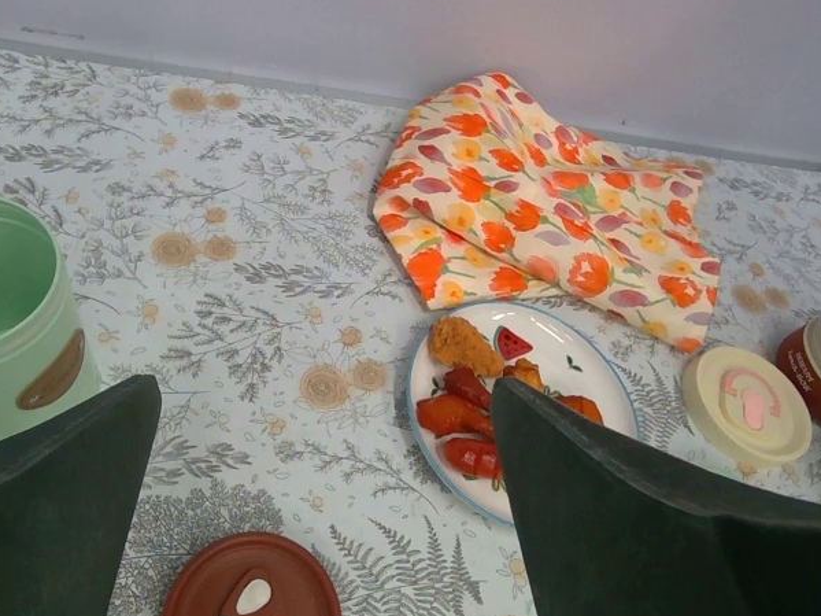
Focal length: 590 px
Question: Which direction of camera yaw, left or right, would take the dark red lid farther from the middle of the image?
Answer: right

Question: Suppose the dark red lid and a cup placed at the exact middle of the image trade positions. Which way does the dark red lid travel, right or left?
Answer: right

